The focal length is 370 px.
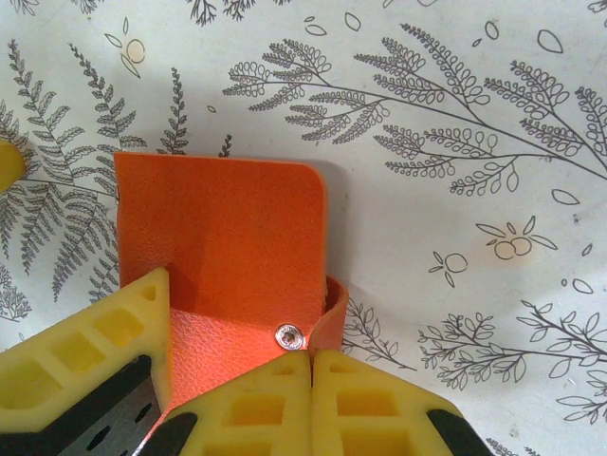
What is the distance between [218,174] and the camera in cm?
11.2

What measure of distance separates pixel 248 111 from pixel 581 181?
0.300 ft

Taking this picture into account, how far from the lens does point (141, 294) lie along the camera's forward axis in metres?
0.106

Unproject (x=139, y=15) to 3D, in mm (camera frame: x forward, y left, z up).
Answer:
(118, 54, 68)

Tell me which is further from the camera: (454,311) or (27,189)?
(27,189)

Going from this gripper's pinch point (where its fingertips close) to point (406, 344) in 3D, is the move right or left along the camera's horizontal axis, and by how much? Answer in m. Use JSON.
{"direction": "right", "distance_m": 0.029}

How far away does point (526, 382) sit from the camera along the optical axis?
0.339 feet

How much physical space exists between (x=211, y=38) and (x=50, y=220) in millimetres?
100

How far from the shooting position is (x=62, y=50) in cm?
13.0

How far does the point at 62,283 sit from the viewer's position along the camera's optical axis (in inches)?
6.09

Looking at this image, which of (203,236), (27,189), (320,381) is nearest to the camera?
(320,381)

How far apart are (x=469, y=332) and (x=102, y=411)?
3.72 inches

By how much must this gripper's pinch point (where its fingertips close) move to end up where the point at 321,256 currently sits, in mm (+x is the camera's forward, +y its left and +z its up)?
(13, -3, 28)

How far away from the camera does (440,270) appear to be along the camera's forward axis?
0.343 feet

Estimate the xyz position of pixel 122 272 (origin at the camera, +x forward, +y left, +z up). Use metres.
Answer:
(0.132, 0.066, -0.016)

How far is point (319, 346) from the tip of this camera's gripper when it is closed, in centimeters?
1.0

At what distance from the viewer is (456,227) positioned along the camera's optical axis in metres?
0.101

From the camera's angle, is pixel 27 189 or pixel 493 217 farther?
pixel 27 189

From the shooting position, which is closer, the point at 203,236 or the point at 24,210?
the point at 203,236

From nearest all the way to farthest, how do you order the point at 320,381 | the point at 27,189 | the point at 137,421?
the point at 320,381, the point at 137,421, the point at 27,189

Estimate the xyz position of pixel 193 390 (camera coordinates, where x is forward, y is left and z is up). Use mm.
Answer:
(134, 41, -59)

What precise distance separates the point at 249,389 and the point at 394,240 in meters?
0.058

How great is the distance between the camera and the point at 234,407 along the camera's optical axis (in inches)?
2.73

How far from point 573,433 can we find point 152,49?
170 millimetres

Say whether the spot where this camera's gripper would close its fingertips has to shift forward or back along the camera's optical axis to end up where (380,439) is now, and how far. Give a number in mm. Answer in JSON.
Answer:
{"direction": "back", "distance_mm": 35}

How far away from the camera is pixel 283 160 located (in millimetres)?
112

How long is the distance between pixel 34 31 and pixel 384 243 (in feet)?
0.473
